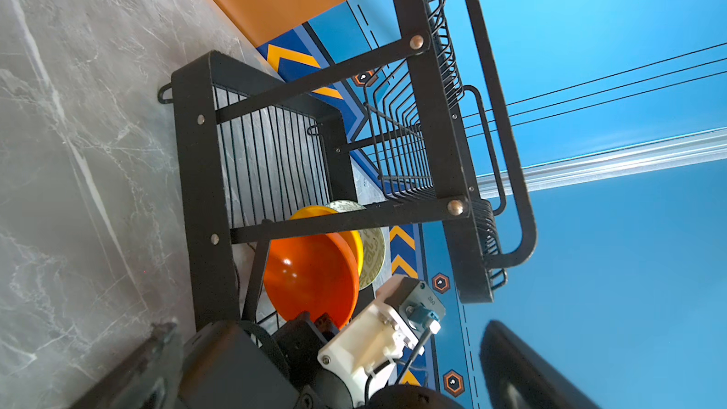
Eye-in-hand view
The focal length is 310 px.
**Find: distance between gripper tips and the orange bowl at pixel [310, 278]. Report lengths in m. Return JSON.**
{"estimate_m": 0.239}

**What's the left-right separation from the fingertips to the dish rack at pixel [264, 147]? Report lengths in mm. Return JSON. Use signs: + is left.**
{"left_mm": 96}

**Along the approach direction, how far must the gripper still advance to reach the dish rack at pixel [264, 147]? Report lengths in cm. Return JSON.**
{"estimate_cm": 32.0}

